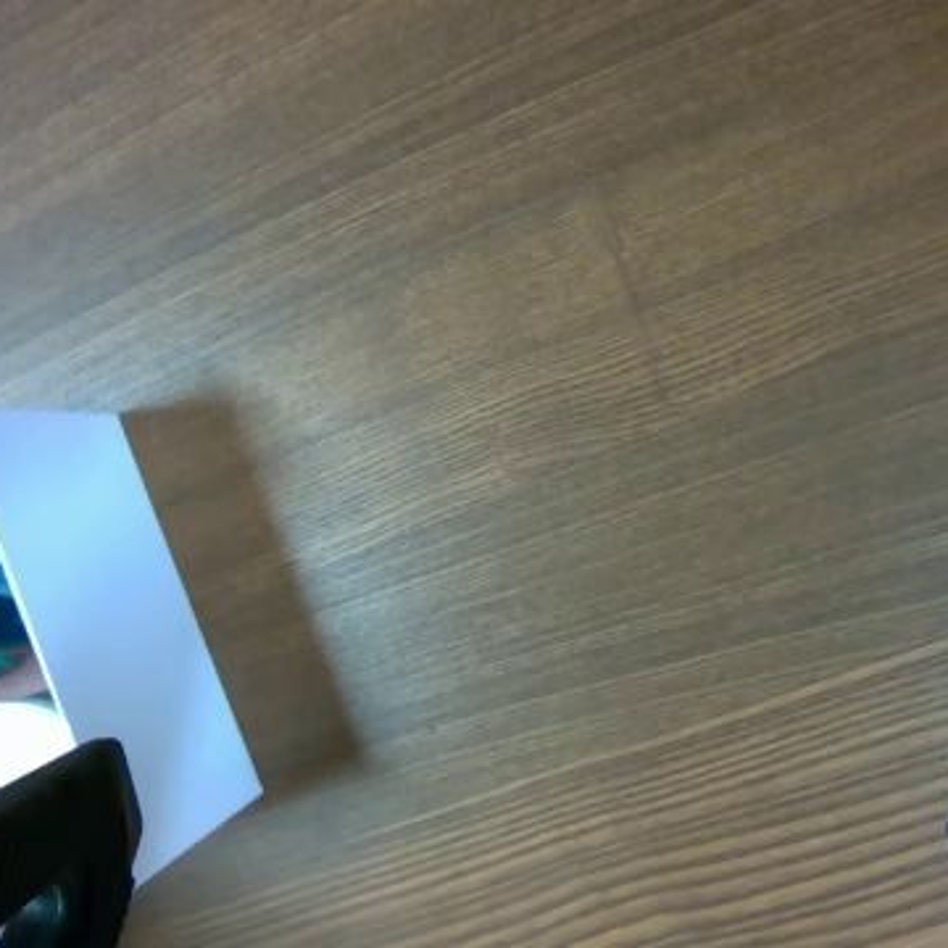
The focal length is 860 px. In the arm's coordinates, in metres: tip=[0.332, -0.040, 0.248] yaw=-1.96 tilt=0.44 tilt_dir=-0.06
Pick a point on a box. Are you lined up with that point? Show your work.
Box: pixel (43, 462)
Spot straight below the gripper: (665, 548)
Gap right in the picture ≈ -0.246 m
Gap up in the picture ≈ 0.035 m
Picture right, in the arm's axes = (cos(yaw), sin(yaw)) = (cos(-1.96), sin(-1.96)) = (-0.379, -0.925)
Picture up, in the arm's axes = (-sin(yaw), cos(yaw)) = (0.925, -0.379)
Move = gap right × picture right + gap up × picture up = -0.246 × (-0.379, -0.925) + 0.035 × (0.925, -0.379) = (0.126, 0.214) m
New position = tip + move = (0.332, -0.040) + (0.126, 0.214) = (0.458, 0.174) m
Distance to move = √(0.126² + 0.214²) = 0.248 m
Lined up (within 0.02 m)? 0.248 ≥ 0.02, so no
